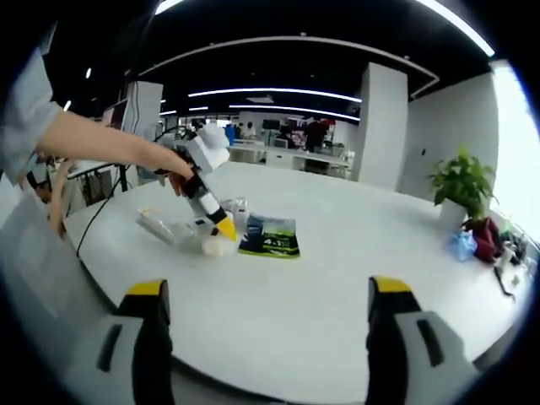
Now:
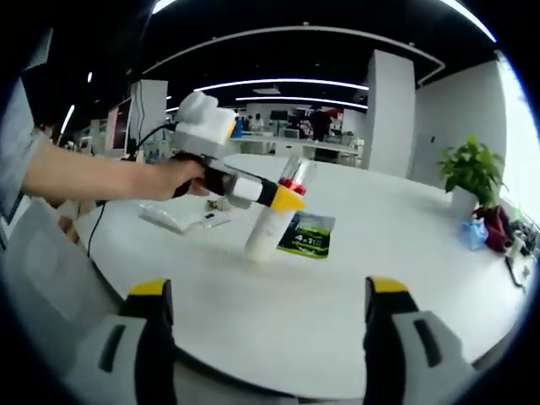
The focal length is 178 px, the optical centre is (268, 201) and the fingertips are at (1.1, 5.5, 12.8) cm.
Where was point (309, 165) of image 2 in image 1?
[298, 176]
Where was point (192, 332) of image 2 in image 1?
[183, 333]
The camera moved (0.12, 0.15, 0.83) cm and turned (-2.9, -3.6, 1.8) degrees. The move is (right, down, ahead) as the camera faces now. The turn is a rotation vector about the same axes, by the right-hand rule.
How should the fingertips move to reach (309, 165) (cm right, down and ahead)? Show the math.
Same point in image 1: (298, 176)
Lens distortion: small
With the camera's turn undone = (298, 176) rotated by (2.9, 3.6, -1.8) degrees = (309, 165)
Disparity in x = 309 - 309 = 0 px, too small to triangulate
Estimated depth: about 23.9 cm
Right of the camera: about 5.7 cm
Down from the camera: about -5.0 cm
Offset = (right, down, depth) - fingertips = (5.7, -5.0, 23.9) - (1.1, 5.5, 12.8) = (4.6, -10.5, 11.1) cm
Would closing now pinch that exact spot? no
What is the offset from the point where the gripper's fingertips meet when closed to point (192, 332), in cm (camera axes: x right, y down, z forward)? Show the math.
Same point in image 1: (183, 333)
Lens distortion: too large to triangulate
Estimated depth: about 14.9 cm
Right of the camera: about -8.7 cm
Down from the camera: about 15.0 cm
Offset = (right, down, depth) - fingertips = (-8.7, 15.0, 14.9) - (1.1, 5.5, 12.8) = (-9.8, 9.5, 2.1) cm
Would closing now pinch that exact spot? no
